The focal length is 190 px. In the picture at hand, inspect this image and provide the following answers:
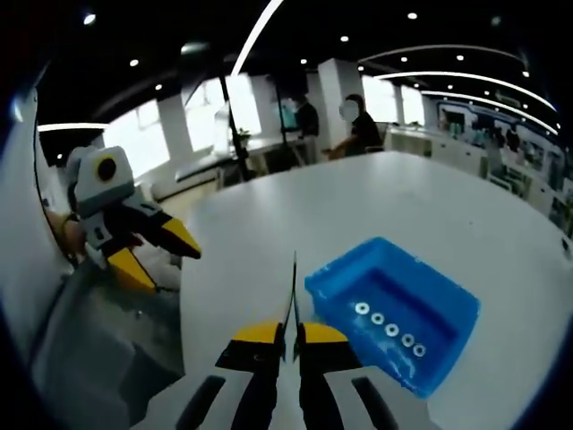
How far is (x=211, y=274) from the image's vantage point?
29.9 centimetres

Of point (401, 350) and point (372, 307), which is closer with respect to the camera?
point (401, 350)

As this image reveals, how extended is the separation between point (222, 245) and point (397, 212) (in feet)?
1.273

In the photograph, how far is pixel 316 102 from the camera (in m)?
3.592

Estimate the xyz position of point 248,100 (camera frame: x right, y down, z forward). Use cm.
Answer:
(-85.9, -272.8, 329.1)

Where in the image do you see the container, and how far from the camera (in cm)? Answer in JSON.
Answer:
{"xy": [394, 313], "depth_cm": 18.4}

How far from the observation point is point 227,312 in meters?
0.229

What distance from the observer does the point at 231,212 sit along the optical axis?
505mm

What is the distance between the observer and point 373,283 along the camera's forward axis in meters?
0.230

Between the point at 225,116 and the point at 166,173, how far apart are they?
3.693 metres

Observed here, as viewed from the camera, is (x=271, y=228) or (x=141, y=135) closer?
(x=271, y=228)

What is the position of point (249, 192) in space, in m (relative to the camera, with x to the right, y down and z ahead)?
(-0.136, -0.127, 0.636)

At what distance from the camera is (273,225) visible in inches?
16.17

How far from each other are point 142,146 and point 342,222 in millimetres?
4428

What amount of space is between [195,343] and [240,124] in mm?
4167

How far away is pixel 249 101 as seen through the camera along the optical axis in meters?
3.309

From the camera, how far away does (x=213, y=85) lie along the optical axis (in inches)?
112.57

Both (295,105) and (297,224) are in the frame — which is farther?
(295,105)
